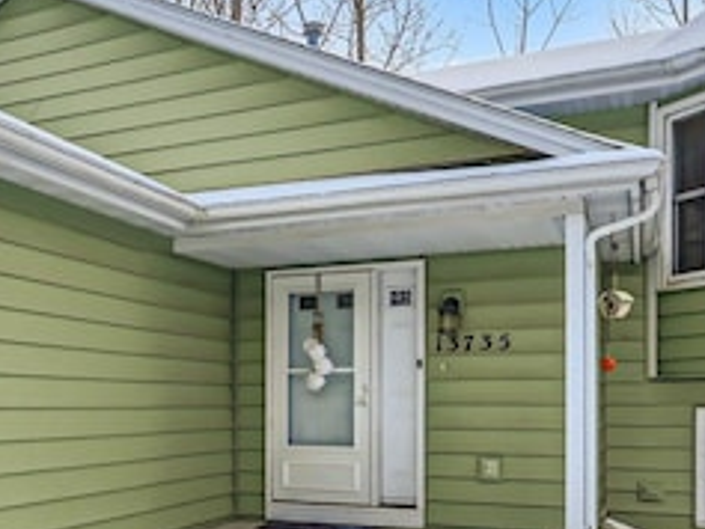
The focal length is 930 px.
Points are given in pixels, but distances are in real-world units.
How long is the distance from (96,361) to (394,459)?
8.32 feet

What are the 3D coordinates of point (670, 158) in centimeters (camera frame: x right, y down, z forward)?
(233, -74, 809)

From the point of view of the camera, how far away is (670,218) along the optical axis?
7.99 m

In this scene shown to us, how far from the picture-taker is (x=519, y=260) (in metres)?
7.01

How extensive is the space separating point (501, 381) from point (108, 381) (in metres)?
2.82

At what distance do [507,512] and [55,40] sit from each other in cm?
514

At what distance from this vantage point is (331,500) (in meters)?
7.07

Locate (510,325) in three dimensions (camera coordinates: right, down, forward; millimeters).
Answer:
(1048, 459, 6943)

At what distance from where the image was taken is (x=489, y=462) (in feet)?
22.5

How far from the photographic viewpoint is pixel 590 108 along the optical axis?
27.3ft

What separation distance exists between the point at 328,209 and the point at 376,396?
170 centimetres

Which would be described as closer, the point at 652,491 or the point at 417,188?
the point at 417,188

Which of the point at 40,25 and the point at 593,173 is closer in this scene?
the point at 593,173

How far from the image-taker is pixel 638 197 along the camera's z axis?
612 centimetres

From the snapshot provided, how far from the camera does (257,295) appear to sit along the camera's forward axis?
24.2 ft

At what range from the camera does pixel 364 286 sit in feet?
23.7

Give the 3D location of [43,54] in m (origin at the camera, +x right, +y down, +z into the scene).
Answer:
(-2.58, -1.76, 7.70)

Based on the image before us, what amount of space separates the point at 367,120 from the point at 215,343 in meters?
1.95

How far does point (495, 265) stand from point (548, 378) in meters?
0.87

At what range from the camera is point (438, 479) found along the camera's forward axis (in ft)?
22.7
